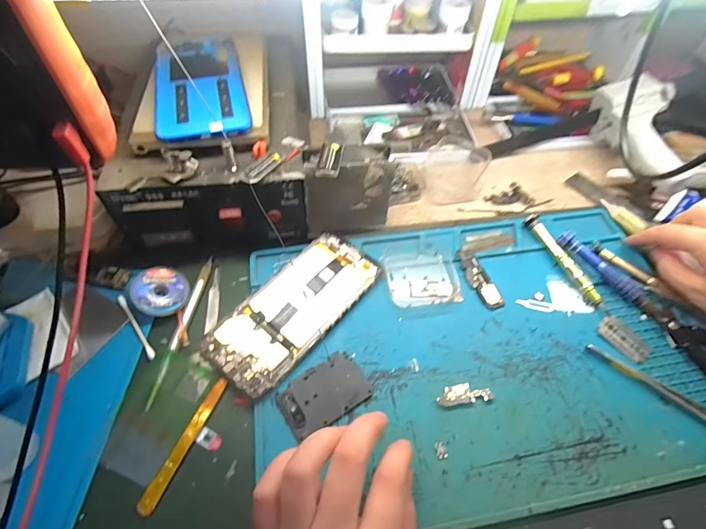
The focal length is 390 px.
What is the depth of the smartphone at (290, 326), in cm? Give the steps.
Edge pixels: (354, 246), (225, 377)
Physical size across the view ≈ 16.0 cm
Size in the image = √((354 − 225)² + (377 − 246)²) = 184 px
Distance = focal length × physical size ÷ size in the image = 390 × 16.0 ÷ 184 = 33.9 cm
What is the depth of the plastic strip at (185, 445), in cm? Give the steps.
Edge pixels: (223, 378), (140, 516)
Physical size across the view ≈ 11.5 cm
Size in the image = √((223 − 140)² + (516 − 378)²) = 161 px
Distance = focal length × physical size ÷ size in the image = 390 × 11.5 ÷ 161 = 27.9 cm
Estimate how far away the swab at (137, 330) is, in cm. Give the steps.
Edge pixels: (119, 295), (153, 359)
Physical size across the view ≈ 6.1 cm
Size in the image = √((153 − 119)² + (359 − 295)²) = 72 px
Distance = focal length × physical size ÷ size in the image = 390 × 6.1 ÷ 72 = 33.0 cm
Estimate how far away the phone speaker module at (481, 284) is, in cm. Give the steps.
Edge pixels: (459, 251), (498, 308)
Physical size across the view ≈ 6.5 cm
Size in the image = √((498 − 459)² + (308 − 251)²) = 69 px
Distance = focal length × physical size ÷ size in the image = 390 × 6.5 ÷ 69 = 36.7 cm
